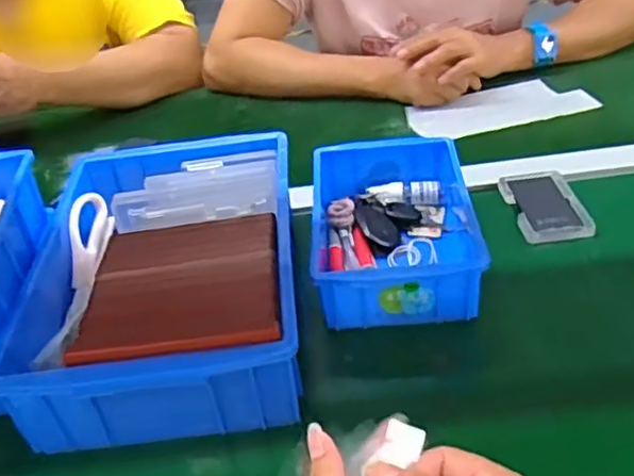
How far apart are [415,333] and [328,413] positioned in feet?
0.347

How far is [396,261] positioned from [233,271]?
0.162m

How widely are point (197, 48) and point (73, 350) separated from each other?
66.5 centimetres

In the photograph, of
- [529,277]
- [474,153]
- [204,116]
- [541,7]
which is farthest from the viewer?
[541,7]

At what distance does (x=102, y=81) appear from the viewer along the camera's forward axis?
0.909 metres

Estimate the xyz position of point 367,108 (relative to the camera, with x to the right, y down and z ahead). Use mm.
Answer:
(66, -170, 876)

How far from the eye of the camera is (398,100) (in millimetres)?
858

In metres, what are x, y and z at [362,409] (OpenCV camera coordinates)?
(0.033, 0.124, 0.487)

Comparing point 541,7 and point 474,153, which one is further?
point 541,7

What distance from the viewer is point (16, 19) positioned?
3.318ft

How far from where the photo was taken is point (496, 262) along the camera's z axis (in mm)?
597

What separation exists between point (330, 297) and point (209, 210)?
12.8cm

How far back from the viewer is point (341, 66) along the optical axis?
0.882 m

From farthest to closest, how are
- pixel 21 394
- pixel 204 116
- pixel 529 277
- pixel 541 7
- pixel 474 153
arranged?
pixel 541 7, pixel 204 116, pixel 474 153, pixel 529 277, pixel 21 394

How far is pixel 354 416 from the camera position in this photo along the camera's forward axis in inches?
19.03

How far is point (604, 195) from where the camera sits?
80.2cm

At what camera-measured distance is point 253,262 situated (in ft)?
1.668

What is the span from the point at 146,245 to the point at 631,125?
587mm

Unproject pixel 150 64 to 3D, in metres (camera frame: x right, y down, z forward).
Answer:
(-0.237, -0.246, 0.949)

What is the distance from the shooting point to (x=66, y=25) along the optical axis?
1.020m

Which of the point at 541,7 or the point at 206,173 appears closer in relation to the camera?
the point at 206,173

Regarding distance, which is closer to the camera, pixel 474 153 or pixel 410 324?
pixel 410 324

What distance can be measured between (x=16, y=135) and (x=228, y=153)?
404 millimetres
